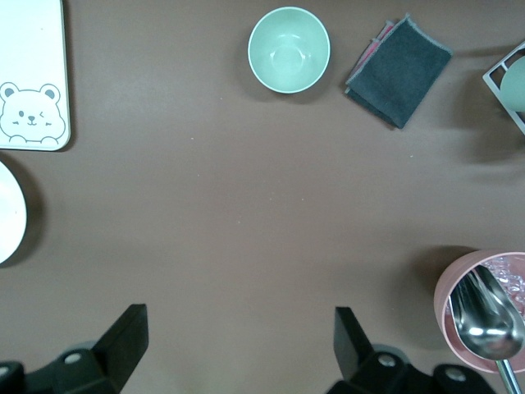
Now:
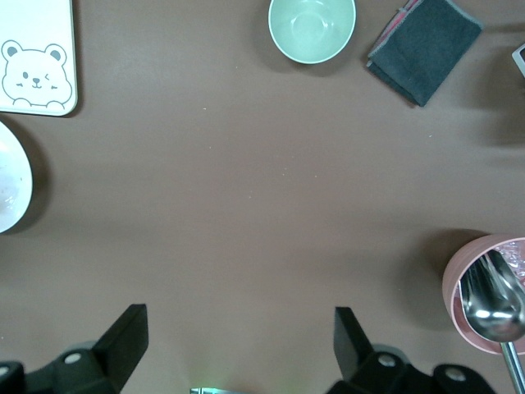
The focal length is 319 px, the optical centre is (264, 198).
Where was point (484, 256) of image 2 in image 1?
[472, 272]
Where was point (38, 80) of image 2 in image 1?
[33, 118]
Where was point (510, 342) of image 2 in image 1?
[505, 360]
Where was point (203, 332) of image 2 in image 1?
[197, 359]
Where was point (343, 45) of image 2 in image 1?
[320, 74]
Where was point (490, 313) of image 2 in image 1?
[484, 331]
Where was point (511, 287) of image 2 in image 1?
[502, 303]
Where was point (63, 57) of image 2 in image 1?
[57, 96]
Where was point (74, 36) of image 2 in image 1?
[67, 76]
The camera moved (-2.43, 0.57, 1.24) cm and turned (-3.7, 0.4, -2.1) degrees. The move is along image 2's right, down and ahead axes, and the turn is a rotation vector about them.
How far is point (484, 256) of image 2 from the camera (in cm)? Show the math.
In image 1: (472, 272)
Lens distortion: small
Without the rotation = (472, 272) rotated by (3.7, -0.4, 2.1) degrees = (464, 258)
Disparity in x = 464 - 484 = -20 px
Pixels from centre = 464 - 264 = 200 px
Depth = (focal length × move right - pixels from centre × move ahead) / disparity = (319 × (-2.43) - 200 × 1.24) / (-20) = (-775.17 - 248) / (-20) = -1023.17 / (-20) = 51.2 cm
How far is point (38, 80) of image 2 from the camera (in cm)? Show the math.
In image 1: (33, 118)
Lens distortion: small
Without the rotation = (33, 118) rotated by (3.7, -0.4, 2.1) degrees = (29, 86)
Disparity in x = 29 - 38 = -9 px, too small to triangulate
Depth ≈ 52.1 cm
